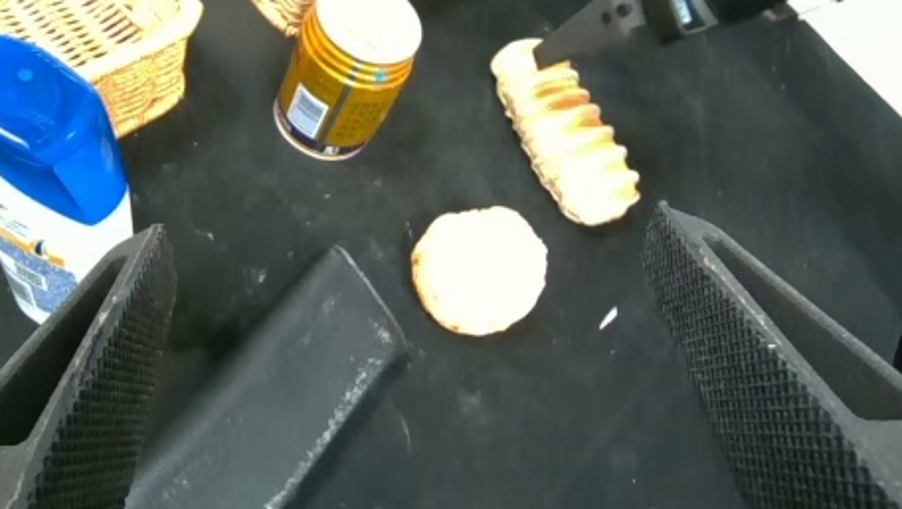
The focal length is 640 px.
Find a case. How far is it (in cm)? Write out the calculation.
Location: (260, 420)
Edge pixels: (202, 397), (309, 473)
Apparent size = sqrt((309 - 202)**2 + (473 - 397)**2) = 131 px
Actual size ~ 6.0 cm
Depth = focal length * actual size / apparent size = 640 * 6.0 / 131 = 29.3 cm
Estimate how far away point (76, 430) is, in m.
0.080
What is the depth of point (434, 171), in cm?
42.5
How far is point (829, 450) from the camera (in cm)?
7.8
